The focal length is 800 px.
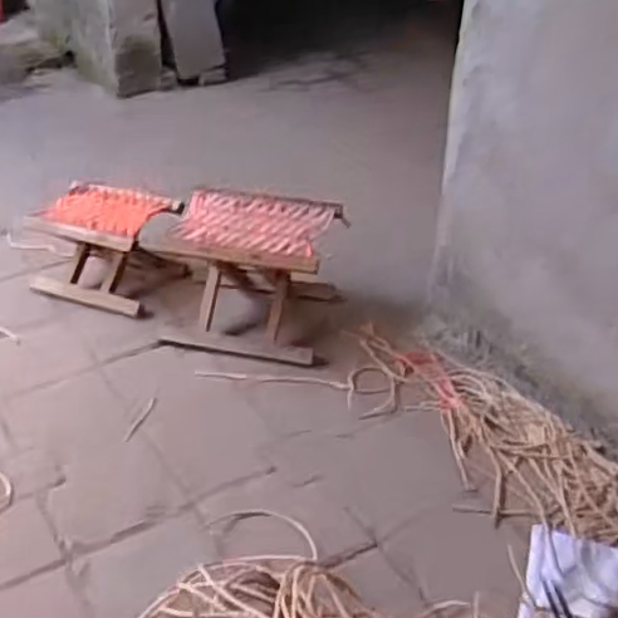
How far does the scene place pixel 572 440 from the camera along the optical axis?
57.51 inches

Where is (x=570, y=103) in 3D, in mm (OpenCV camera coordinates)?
(410, -323, 1271)

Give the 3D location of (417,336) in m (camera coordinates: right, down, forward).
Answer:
(0.235, 0.058, 1.762)

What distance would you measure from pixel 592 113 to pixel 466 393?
0.573m

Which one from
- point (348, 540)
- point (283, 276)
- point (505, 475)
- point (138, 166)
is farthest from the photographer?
point (138, 166)

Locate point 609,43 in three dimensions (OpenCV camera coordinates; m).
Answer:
(0.440, -0.390, 1.187)

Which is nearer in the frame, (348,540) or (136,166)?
(348,540)

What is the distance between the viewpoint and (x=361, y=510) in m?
1.308

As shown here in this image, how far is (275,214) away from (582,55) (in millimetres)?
676

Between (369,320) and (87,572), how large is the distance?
2.825 ft

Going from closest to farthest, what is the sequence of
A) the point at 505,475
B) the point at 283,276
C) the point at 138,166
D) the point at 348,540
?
the point at 348,540 < the point at 505,475 < the point at 283,276 < the point at 138,166

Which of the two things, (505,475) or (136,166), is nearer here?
(505,475)

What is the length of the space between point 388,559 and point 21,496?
1.924 feet

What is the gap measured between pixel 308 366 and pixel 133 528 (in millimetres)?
508

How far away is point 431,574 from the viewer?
47.28 inches

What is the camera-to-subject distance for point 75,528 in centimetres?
121.6

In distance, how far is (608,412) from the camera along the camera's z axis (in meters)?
1.435

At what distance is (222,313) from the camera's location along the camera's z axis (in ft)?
5.460

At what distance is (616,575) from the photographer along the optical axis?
123.7 cm

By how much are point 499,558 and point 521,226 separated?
563 millimetres

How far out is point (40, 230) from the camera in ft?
5.592

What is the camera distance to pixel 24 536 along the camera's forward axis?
3.935 feet

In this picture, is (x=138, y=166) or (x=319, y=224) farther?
(x=138, y=166)
